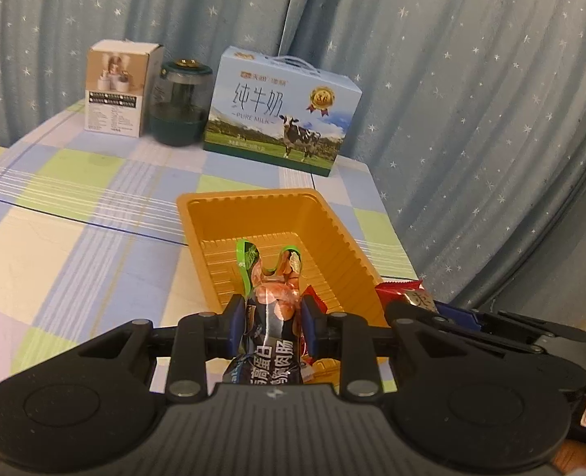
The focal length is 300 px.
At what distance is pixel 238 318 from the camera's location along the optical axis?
11.7 centimetres

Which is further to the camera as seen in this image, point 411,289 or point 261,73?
point 261,73

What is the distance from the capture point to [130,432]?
0.04 metres

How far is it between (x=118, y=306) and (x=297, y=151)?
45.0cm

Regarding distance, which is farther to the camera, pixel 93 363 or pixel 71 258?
pixel 71 258

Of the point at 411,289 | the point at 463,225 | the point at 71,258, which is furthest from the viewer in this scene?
the point at 463,225

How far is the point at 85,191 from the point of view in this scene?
395 millimetres

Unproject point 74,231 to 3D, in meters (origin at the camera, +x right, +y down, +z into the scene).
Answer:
(-0.301, -0.007, 0.342)

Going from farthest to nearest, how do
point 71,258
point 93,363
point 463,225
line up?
point 463,225, point 71,258, point 93,363

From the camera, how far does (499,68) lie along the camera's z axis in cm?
66.2

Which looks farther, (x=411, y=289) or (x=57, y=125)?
(x=57, y=125)

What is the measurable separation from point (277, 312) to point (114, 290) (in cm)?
26.4

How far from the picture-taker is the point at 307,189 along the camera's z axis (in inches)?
18.03

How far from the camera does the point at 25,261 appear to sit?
0.28 meters

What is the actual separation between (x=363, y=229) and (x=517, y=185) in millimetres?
779

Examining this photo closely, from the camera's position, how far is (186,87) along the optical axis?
49.3 centimetres

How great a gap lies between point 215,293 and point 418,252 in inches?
43.63

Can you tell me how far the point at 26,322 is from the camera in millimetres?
230

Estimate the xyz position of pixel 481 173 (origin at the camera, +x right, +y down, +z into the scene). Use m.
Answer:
(0.685, -0.223, 0.929)

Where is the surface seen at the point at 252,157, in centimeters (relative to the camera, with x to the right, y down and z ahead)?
(-8.2, -16.5, 60.5)

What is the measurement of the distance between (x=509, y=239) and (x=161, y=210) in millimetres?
1281

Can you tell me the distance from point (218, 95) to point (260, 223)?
0.27 metres

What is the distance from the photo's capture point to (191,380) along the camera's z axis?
63 mm
